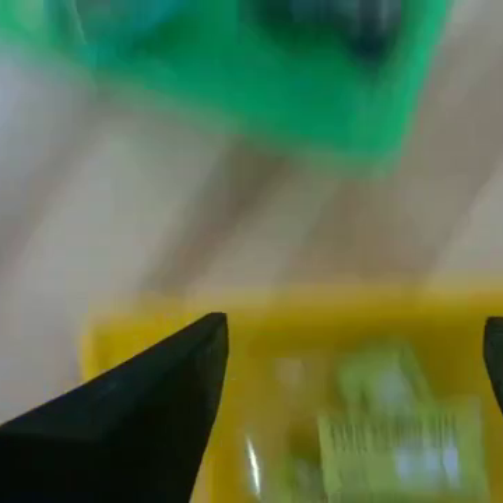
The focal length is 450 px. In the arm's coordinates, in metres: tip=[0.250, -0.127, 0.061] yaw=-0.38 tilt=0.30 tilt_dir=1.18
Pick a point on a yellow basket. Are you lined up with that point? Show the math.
Yellow basket: at (424, 299)
Spot straight below the gripper: (343, 299)
Error right in the picture ≈ 0.028 m
Error up in the picture ≈ -0.001 m
Picture right, in the arm's axes = (cos(yaw), sin(yaw)) = (cos(-0.38), sin(-0.38)) = (0.929, -0.371)
Picture up, in the arm's axes = (-sin(yaw), cos(yaw)) = (0.371, 0.929)
Move = error right × picture right + error up × picture up = 0.028 × (0.929, -0.371) + (-0.001) × (0.371, 0.929) = (0.026, -0.011) m
New position = tip + move = (0.250, -0.127) + (0.026, -0.011) = (0.276, -0.138) m
Length of the move = √(0.026² + (-0.011)²) = 0.028 m
Lined up (within 0.02 m)? 0.028 ≥ 0.02, so no
